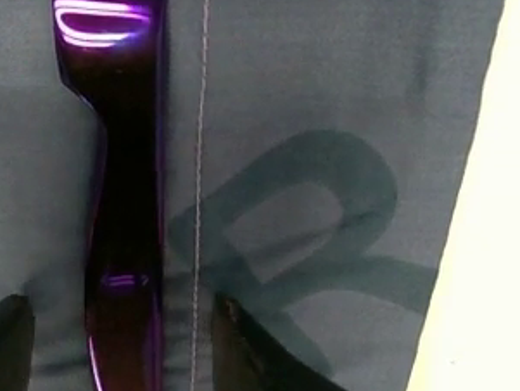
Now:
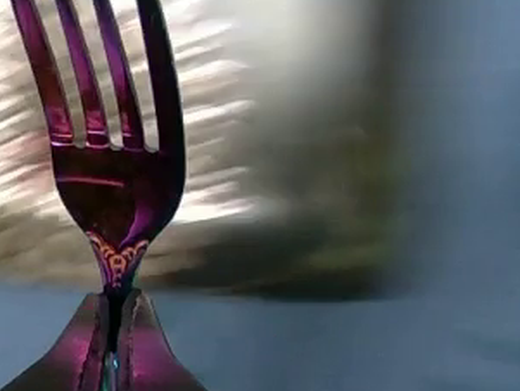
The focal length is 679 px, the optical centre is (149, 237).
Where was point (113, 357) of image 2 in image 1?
on the gripper
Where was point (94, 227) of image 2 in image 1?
moved
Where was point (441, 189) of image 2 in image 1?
out of view
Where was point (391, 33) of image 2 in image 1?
out of view
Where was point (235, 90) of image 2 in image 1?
out of view
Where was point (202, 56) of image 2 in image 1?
out of view
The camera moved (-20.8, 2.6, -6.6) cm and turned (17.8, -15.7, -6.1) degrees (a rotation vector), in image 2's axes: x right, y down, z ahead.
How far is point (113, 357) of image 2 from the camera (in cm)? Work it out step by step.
Same point in image 1: it moves with the camera, so can't triangulate
Depth by eye ≈ 11.2 cm
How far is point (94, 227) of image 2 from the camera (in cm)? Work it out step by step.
Same point in image 1: it moved, so can't triangulate
Depth by eye ≈ 13.7 cm
